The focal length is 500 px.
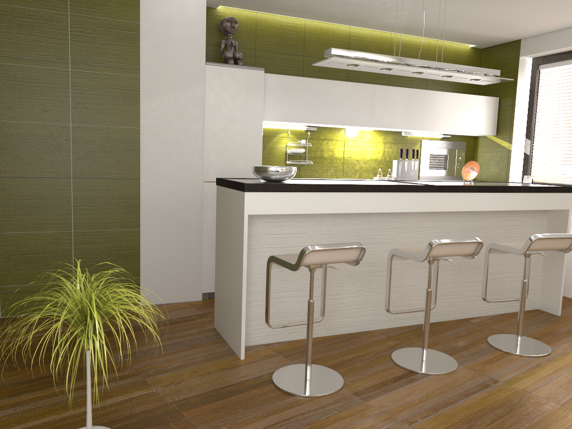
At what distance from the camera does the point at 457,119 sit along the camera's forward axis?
550 cm

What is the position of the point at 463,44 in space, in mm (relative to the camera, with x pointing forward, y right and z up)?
(5821, 2084, 1992)

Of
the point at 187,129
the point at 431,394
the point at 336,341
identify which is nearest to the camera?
the point at 431,394

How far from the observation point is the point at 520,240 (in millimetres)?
4330

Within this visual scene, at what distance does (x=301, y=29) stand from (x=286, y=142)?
3.74 ft

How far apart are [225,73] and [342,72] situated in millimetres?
1508

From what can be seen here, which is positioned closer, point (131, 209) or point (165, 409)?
point (165, 409)

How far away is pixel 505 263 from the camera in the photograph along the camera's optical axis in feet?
14.1

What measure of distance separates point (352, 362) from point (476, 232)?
1677 millimetres

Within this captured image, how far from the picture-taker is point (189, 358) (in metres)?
3.17

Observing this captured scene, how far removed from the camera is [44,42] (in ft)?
12.2

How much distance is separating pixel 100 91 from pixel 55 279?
5.02ft

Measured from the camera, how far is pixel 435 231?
394 centimetres

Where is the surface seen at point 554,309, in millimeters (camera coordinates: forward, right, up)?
(4371, 2373, -835)

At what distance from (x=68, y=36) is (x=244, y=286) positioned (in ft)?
7.77

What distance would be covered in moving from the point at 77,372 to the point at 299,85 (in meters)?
3.11

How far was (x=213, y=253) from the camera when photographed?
4431 mm

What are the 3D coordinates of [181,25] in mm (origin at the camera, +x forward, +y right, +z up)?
(4090, -860, 1561)

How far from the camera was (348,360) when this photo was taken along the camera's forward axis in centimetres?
324

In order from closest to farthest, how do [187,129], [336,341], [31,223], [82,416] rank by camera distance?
[82,416], [336,341], [31,223], [187,129]

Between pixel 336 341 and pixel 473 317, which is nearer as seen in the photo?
pixel 336 341

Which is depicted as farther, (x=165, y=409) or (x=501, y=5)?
(x=501, y=5)

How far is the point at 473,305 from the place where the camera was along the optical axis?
165 inches
